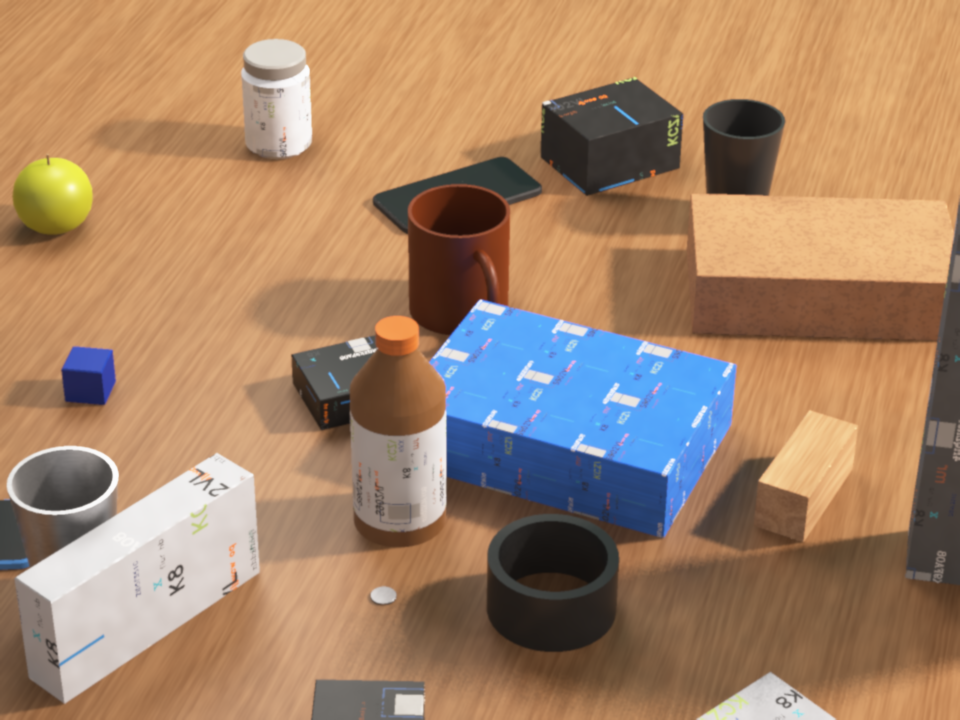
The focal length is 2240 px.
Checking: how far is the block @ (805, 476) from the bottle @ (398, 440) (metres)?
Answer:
0.30 m.
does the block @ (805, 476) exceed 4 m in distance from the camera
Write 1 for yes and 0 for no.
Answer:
0
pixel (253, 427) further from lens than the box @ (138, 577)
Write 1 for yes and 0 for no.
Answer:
1
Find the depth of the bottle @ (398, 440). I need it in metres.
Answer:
1.57 m.
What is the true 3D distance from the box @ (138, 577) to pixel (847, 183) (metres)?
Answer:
0.85 m.
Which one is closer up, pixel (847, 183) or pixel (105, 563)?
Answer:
Pixel (105, 563).
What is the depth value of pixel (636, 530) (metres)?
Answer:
1.65 m.
